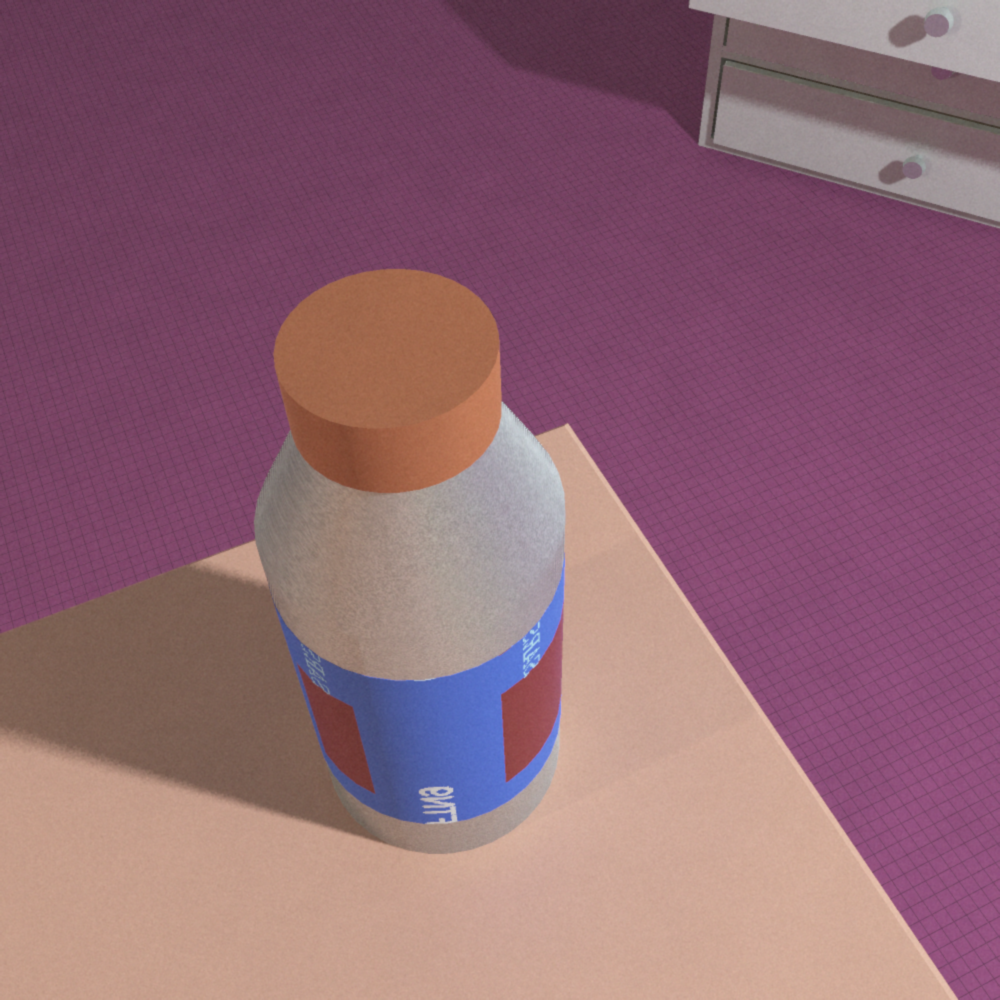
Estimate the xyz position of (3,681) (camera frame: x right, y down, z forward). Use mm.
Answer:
(-109, 40, 260)

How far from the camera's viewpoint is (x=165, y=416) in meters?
1.34

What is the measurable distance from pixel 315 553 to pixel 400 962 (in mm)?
95

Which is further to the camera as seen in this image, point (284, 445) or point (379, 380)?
point (284, 445)

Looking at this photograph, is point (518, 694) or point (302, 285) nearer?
point (518, 694)

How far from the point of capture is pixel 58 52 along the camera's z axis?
1814 millimetres

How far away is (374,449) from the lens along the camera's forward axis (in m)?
0.15

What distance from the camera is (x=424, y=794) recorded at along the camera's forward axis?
21.1 cm

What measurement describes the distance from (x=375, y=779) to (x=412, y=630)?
53mm

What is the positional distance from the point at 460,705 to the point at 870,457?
1.16m

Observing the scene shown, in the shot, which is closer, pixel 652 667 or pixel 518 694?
pixel 518 694

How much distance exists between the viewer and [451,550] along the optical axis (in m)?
0.17

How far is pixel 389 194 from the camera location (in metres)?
1.58

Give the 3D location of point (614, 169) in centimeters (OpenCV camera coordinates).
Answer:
(15.4, -44.6, 159.6)

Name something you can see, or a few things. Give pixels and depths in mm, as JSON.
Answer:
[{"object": "bottle", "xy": [416, 561], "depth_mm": 165}]

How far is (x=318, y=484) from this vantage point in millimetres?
164

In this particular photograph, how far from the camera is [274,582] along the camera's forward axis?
17.6 centimetres

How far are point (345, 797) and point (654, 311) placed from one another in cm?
124.4
